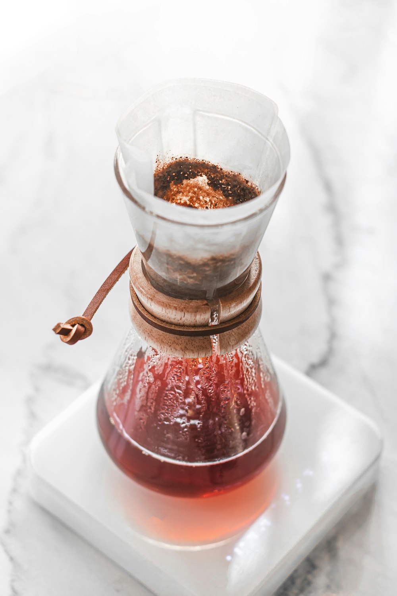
| the glass carafe at (207, 273) end-to-end length | 20.9 centimeters |
| the leather cord grip opening | 0.5 centimeters |
| the dark red brewed coffee grasp width | 10.4 centimeters |
